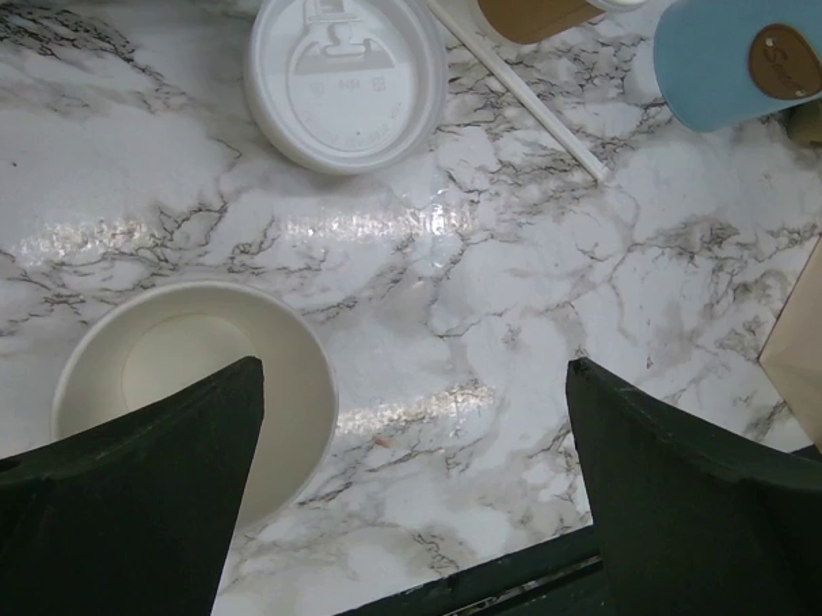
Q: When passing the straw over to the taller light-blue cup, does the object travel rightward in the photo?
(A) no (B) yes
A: (B)
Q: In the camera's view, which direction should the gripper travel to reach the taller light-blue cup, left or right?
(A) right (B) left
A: (A)
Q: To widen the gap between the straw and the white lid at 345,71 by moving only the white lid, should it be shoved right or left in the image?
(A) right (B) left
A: (B)
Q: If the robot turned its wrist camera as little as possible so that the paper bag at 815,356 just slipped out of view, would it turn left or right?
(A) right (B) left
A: (B)
